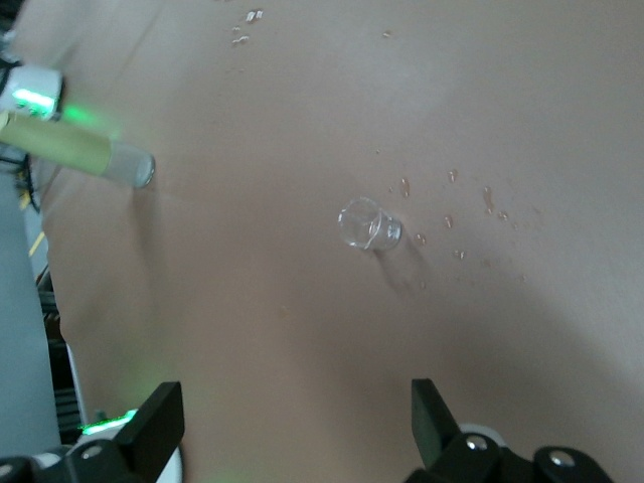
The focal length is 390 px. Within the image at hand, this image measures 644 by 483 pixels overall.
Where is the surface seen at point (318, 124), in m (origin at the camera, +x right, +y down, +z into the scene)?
(-0.008, -0.162, 0.530)

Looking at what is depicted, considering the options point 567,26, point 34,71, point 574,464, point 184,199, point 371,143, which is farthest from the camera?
point 34,71

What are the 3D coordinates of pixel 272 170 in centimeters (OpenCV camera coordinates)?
(-7.6, -10.6, 56.7)

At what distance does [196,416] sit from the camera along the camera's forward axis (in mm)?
579

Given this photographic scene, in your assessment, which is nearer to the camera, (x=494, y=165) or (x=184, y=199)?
(x=494, y=165)

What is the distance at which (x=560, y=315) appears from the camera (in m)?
0.339

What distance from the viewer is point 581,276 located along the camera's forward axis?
33.5 centimetres

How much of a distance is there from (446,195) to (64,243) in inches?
35.69

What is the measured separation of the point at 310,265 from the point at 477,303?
0.209m

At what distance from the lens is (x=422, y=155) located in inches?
17.21

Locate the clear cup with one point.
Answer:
(369, 224)

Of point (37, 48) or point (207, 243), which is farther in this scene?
point (37, 48)

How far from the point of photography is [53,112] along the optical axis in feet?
3.467

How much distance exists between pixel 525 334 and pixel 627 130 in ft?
0.648

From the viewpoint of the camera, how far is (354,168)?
0.486 m

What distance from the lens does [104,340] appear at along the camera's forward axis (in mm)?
754

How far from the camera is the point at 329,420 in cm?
45.3

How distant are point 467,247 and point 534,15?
244mm
